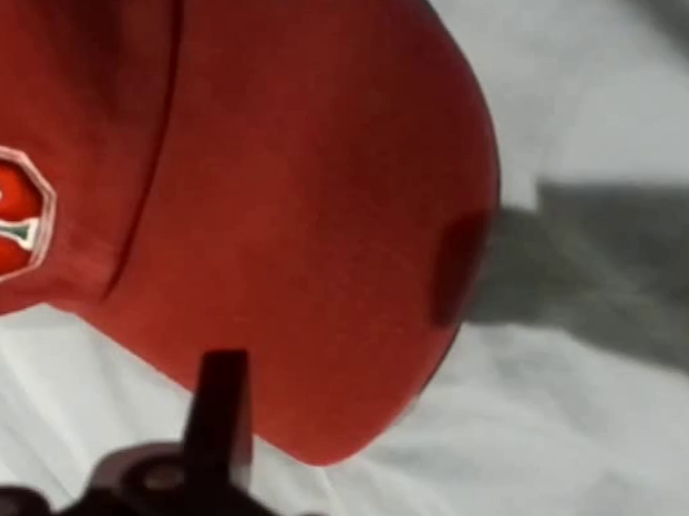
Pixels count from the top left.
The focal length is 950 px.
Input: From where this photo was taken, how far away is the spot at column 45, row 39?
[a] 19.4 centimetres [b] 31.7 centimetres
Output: a
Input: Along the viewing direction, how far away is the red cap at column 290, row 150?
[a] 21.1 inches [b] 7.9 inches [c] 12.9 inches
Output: b
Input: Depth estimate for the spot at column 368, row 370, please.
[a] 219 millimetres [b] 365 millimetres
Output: a
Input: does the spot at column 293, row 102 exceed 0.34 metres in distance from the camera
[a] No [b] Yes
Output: a
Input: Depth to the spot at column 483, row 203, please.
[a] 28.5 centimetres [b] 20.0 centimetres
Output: b
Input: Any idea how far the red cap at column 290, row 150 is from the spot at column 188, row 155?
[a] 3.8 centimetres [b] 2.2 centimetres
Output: b
